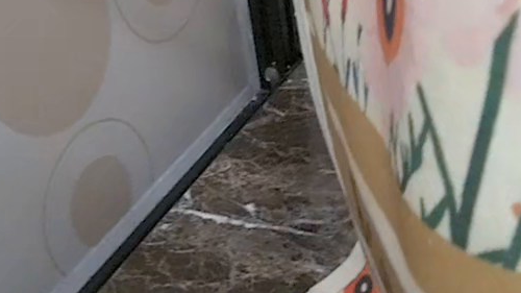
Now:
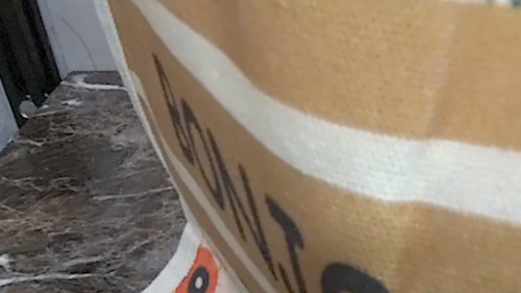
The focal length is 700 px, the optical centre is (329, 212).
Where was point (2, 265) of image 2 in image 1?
[250, 211]
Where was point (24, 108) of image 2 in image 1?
[269, 74]
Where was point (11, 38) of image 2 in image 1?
[270, 15]
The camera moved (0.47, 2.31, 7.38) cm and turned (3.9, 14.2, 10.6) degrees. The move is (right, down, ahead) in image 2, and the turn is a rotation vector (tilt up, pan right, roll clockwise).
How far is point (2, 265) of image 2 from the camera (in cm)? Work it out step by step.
Same point in image 1: (250, 211)
Lens distortion: small
Corrected for the turn = (250, 211) rotated by (-3.9, -14.2, -10.6) degrees = (72, 292)
Shift in x = 72 - 2 = 70 px
Pixels from centre = 72 - 329 = -257 px
Depth = (focal length * move right - pixels from centre * move ahead) / shift = (700 * 0.47 - (-257) * 7.38) / 70 = (329 - (-1896.66)) / 70 = 2225.66 / 70 = 31.8 cm
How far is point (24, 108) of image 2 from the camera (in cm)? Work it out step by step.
Same point in image 1: (269, 74)
Lens distortion: small, but non-square pixels can throw off triangulation
Estimated depth ~ 50.8 cm
